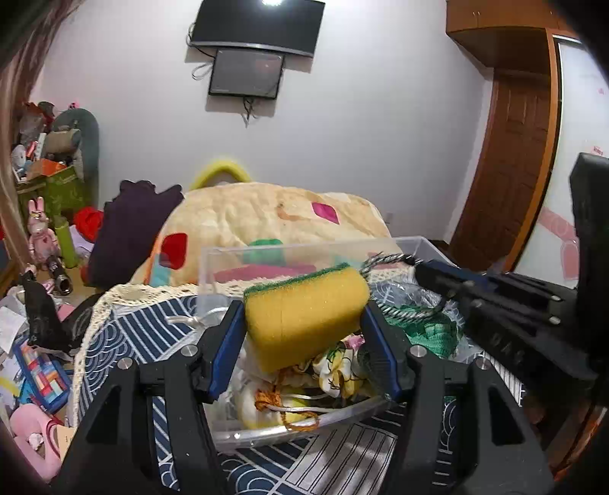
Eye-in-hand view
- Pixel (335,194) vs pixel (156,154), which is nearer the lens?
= pixel (335,194)
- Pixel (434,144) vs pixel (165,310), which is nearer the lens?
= pixel (165,310)
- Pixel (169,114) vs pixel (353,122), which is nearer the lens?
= pixel (169,114)
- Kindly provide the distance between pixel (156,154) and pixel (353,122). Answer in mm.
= 1282
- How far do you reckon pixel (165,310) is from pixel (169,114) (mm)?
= 1356
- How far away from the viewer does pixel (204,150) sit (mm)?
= 1239
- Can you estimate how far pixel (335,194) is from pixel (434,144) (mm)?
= 1387
